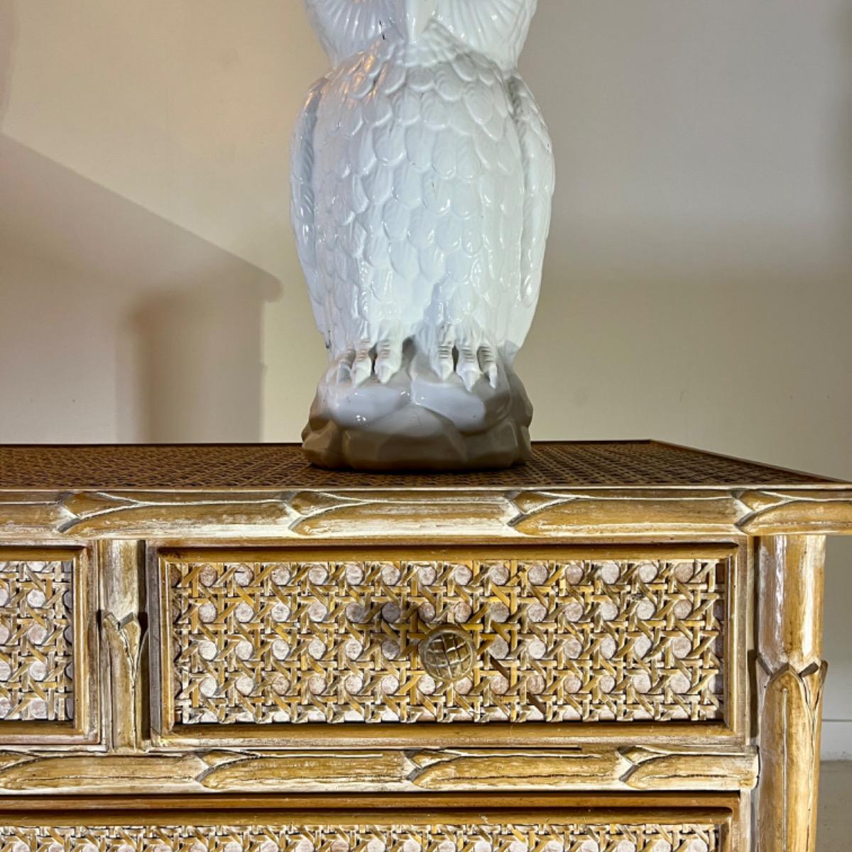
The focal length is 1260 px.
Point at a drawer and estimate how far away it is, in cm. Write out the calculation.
Location: (447, 642)
Edges: (153, 642), (741, 638)
Apparent size = √((741 − 153)² + (642 − 638)²) = 588 px
True size ≈ 39.5 cm
Depth = focal length × true size / apparent size = 1260 × 39.5 / 588 = 84.6 cm
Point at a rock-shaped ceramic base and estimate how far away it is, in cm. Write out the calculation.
Location: (419, 422)
Edges: (305, 427), (532, 417)
Apparent size = √((532 − 305)² + (427 − 417)²) = 227 px
True size ≈ 16.9 cm
Depth = focal length × true size / apparent size = 1260 × 16.9 / 227 = 93.8 cm
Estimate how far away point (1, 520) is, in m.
0.812
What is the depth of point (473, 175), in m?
0.935
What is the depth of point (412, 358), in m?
0.955
